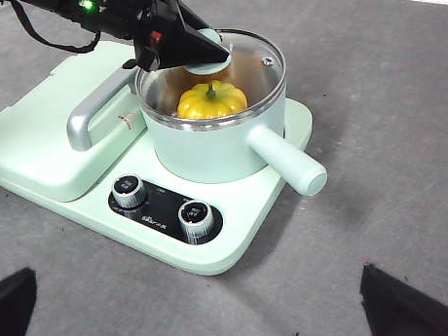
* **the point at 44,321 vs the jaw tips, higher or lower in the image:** lower
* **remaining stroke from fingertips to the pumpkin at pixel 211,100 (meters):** 0.384
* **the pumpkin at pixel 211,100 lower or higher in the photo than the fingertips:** higher
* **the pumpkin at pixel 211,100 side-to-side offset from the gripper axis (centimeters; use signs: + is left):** -1.6
